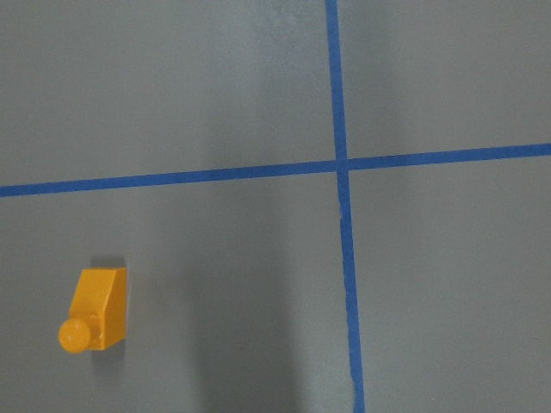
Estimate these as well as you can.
Looking at this photo, what's the depth of the spot at pixel [463, 208]? Answer in millimeters.
Answer: 330 millimeters
From where this photo was taken, how far away is the spot at pixel [514, 235]? Answer in millimeters.
Answer: 326 millimeters
From this vantage point, how far off is the spot at pixel [257, 243]? Answer in millimeters.
Answer: 346 millimeters
Give an estimate of the distance between the spot at pixel [185, 20] and the spot at pixel [514, 235]. Answer in millimeters.
Answer: 339 millimeters
I want to know how far the spot at pixel [529, 166] is from the camera. Answer in millimeters.
Answer: 326 millimeters
Please verify whether the lens is less than 200 millimeters from the spot at pixel [420, 94]. Answer yes or no.
Answer: no
